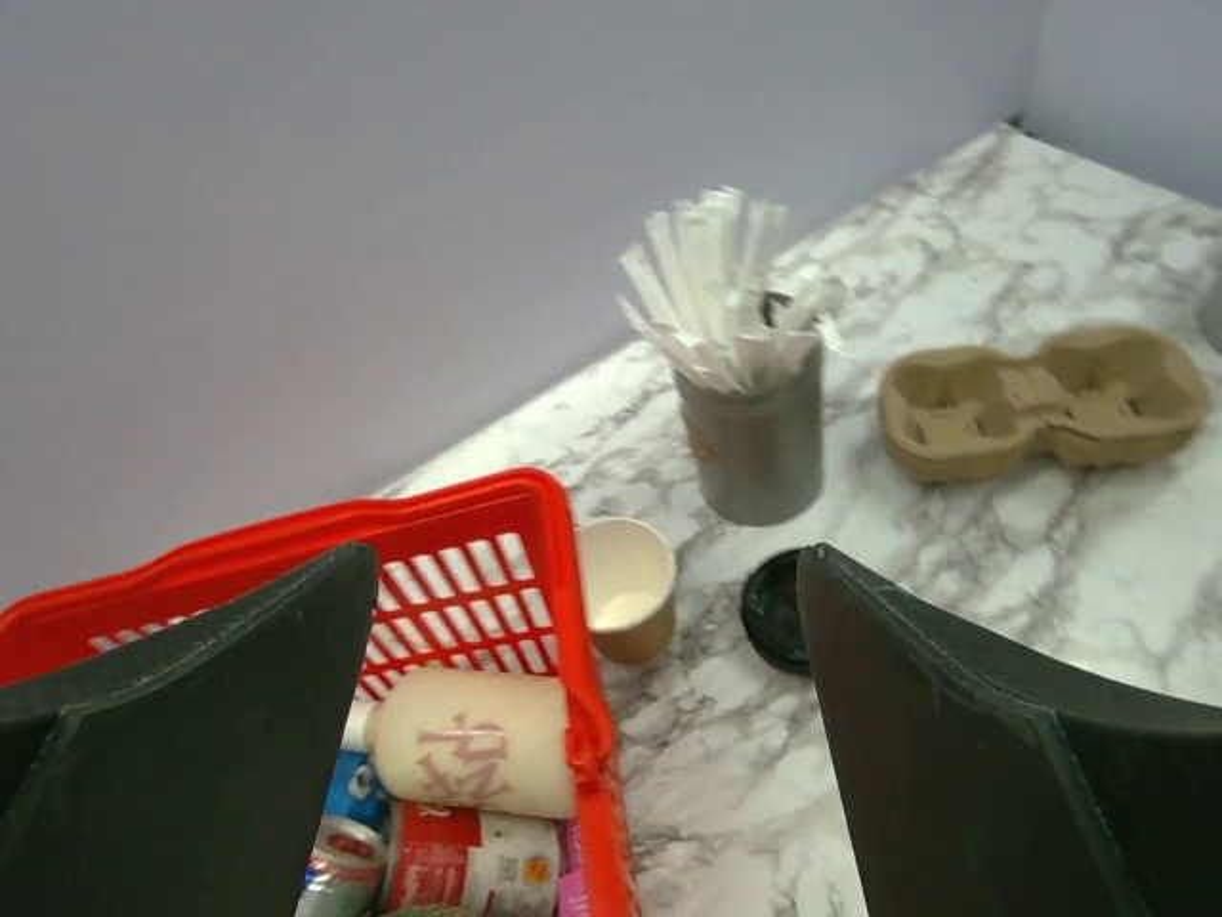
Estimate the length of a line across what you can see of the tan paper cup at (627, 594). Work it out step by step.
Actual size ≈ 10.3 cm
Opposite edges: (627, 518), (627, 663)
Apparent size = 663 - 518 = 145 px
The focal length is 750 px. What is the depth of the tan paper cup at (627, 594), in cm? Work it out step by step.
Depth = focal length * actual size / apparent size = 750 * 10.3 / 145 = 53.3 cm
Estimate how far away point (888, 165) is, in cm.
82.9
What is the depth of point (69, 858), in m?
0.07
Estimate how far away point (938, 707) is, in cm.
8.6
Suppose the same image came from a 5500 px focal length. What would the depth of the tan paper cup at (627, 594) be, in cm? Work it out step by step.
Depth = focal length * actual size / apparent size = 5500 * 10.3 / 145 = 390.7 cm
